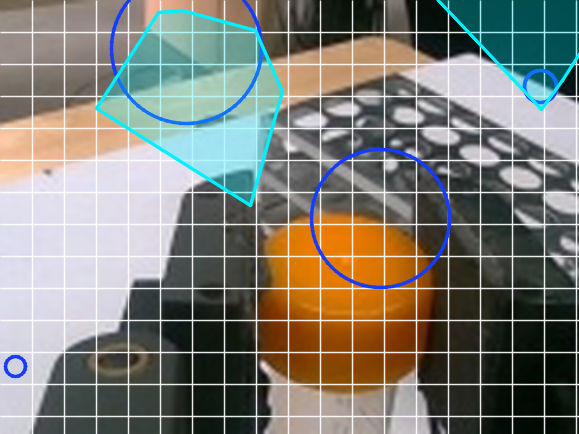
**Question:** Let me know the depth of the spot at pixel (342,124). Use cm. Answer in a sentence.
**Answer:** The estimated depth of the spot at pixel (342,124) from the camera is 38.9 cm.

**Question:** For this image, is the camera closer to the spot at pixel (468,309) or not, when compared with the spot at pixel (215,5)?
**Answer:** yes

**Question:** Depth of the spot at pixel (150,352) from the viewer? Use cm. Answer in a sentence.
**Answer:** Seen from the camera, the spot at pixel (150,352) lies at a depth of 7.4 cm.

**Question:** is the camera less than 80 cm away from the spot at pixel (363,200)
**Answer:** yes

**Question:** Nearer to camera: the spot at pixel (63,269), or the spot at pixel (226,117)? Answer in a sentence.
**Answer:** Between the spot at pixel (63,269) and the spot at pixel (226,117), the one more in the foreground is the spot at pixel (63,269).

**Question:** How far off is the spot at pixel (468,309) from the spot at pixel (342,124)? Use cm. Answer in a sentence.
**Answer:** From the spot at pixel (342,124) to the spot at pixel (468,309) it is 30.7 cm.

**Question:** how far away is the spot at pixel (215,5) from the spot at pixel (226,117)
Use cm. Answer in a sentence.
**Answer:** The actual distance between the spot at pixel (226,117) and the spot at pixel (215,5) is close to 147.4 cm.

